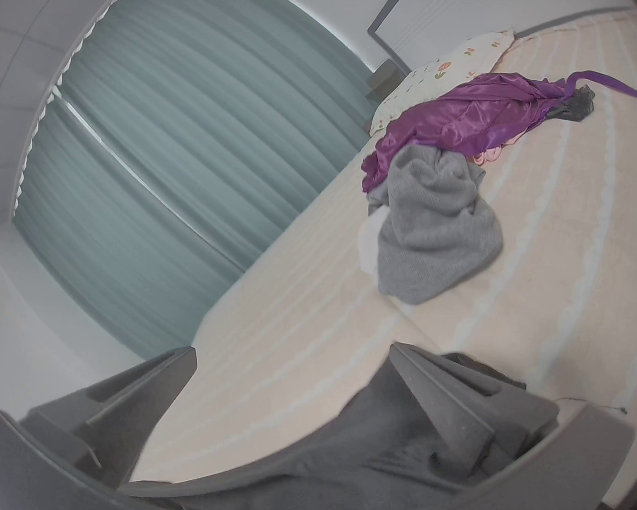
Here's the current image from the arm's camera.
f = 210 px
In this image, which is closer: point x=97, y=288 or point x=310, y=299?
Point x=310, y=299

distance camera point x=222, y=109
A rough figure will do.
1119 mm

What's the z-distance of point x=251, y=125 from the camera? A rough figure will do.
1200 mm

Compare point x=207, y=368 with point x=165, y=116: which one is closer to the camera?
Point x=207, y=368

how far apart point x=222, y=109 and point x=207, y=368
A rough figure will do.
1457 mm

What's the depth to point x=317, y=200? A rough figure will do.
1057 mm

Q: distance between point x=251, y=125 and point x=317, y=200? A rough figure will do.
724 mm

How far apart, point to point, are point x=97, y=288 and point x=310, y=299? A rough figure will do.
2246 mm

